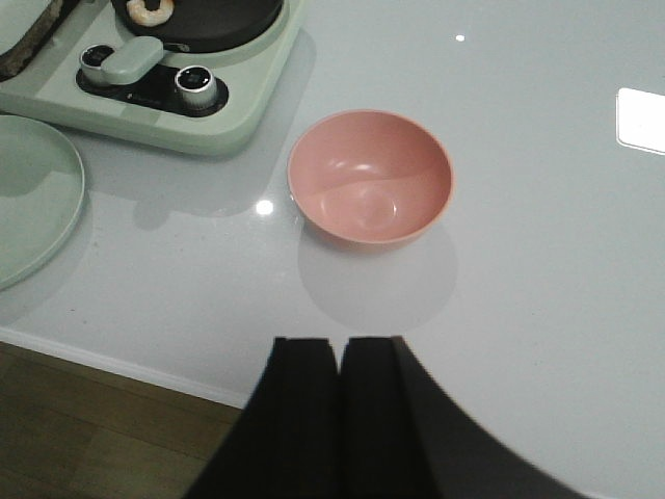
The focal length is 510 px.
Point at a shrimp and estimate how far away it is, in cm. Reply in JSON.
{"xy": [141, 16], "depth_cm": 47.5}
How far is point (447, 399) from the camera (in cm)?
8.7
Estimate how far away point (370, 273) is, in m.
0.43
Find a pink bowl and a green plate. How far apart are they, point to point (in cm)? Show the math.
Pink bowl: at (370, 176), depth ≈ 46.0 cm
Green plate: at (43, 177), depth ≈ 45.3 cm
Offset in the image plane ≈ 28.8 cm
Depth offset = 46.0 - 45.3 = 0.7 cm
Distance = √(offset in the image plane² + depth offset²) = √(28.8² + 0.7²) = 28.8 cm
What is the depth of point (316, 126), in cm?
43.4
